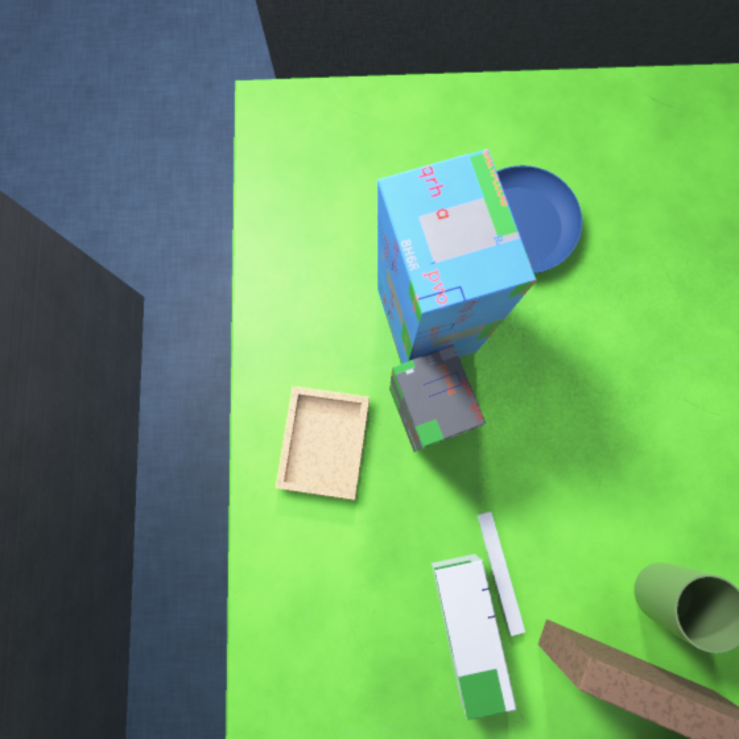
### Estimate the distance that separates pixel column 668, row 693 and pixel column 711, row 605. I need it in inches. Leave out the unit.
4.0

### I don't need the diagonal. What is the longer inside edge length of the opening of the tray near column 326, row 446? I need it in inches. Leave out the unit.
2.7

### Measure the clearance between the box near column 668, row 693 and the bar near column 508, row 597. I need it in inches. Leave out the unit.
0.5

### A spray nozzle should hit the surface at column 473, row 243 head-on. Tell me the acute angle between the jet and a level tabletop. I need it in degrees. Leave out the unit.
90

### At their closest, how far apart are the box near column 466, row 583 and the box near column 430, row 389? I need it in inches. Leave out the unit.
3.4

